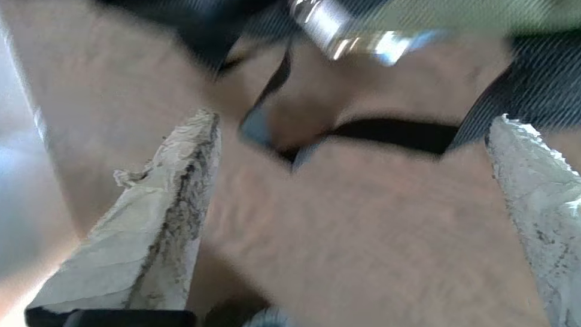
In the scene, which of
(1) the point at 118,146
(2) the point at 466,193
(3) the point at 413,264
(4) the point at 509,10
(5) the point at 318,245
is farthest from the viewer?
(1) the point at 118,146

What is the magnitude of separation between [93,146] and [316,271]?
364 mm

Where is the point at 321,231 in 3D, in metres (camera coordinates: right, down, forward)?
(0.029, 0.063, 0.360)

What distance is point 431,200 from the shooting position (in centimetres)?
28.0

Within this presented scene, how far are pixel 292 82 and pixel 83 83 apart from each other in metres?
0.33

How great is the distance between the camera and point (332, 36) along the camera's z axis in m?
0.12

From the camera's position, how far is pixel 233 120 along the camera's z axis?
372mm

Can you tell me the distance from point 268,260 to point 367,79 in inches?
9.24

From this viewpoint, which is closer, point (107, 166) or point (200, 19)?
point (200, 19)

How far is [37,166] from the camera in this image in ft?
2.26

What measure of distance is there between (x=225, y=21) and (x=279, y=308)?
1.217ft

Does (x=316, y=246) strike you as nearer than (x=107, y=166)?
Yes

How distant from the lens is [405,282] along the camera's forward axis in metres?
0.32

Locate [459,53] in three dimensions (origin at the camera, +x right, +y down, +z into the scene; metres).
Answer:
(0.104, -0.068, 0.228)

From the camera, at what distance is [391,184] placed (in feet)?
0.97

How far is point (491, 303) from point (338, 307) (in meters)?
0.15

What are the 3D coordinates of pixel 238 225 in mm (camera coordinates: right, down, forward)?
(-55, 68, 431)

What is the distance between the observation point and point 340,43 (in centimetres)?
12.8

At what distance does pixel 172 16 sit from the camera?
0.15m

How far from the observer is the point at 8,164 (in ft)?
2.53

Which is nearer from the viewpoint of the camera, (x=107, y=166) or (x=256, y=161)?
(x=256, y=161)

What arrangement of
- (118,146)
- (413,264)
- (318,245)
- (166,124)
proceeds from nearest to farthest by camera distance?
(413,264)
(318,245)
(166,124)
(118,146)

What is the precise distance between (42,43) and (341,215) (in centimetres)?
46.1
